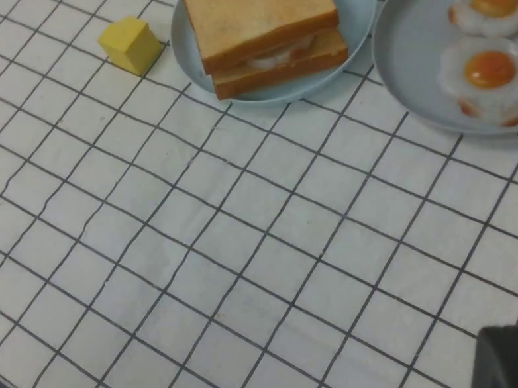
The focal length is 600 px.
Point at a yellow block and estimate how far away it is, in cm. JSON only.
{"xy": [130, 44], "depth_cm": 54.0}
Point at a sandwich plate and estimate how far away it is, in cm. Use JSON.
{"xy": [292, 91], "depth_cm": 51.8}
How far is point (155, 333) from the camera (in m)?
0.46
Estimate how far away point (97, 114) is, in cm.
56.2
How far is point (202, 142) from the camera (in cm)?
52.4
